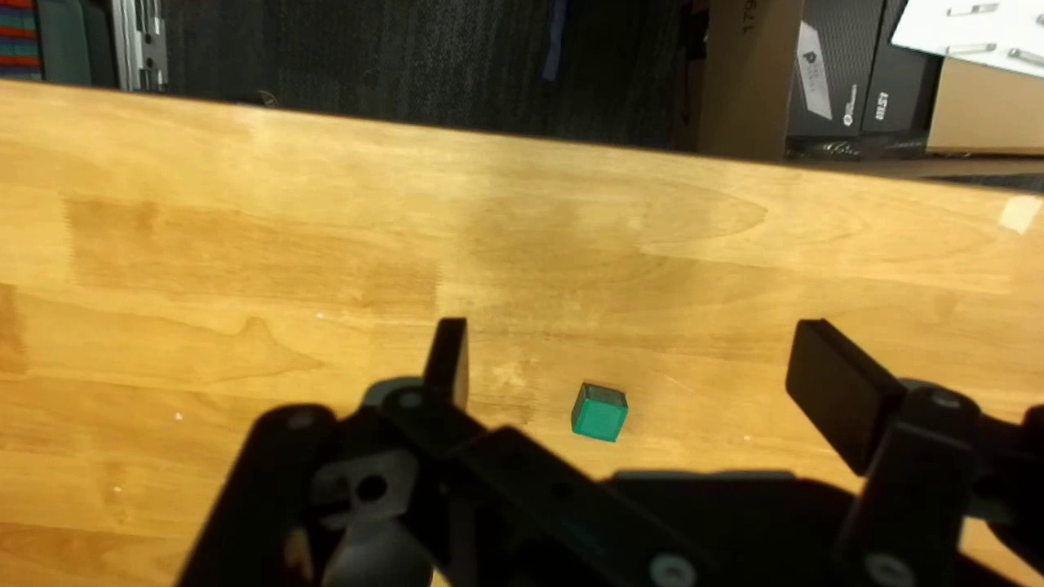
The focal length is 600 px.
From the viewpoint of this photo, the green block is 45.4 cm away.
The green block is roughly 4.0 cm across.
